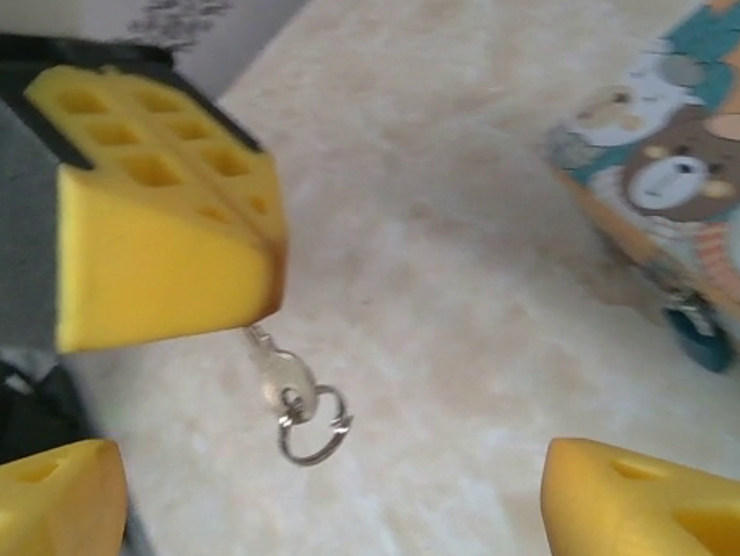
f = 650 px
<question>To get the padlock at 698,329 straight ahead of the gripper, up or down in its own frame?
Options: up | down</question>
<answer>down</answer>
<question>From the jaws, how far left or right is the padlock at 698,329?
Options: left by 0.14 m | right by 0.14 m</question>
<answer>right by 0.14 m</answer>
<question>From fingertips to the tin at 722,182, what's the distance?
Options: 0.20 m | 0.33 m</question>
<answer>0.20 m</answer>
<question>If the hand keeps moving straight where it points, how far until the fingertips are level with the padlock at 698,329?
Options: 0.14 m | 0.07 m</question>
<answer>0.14 m</answer>
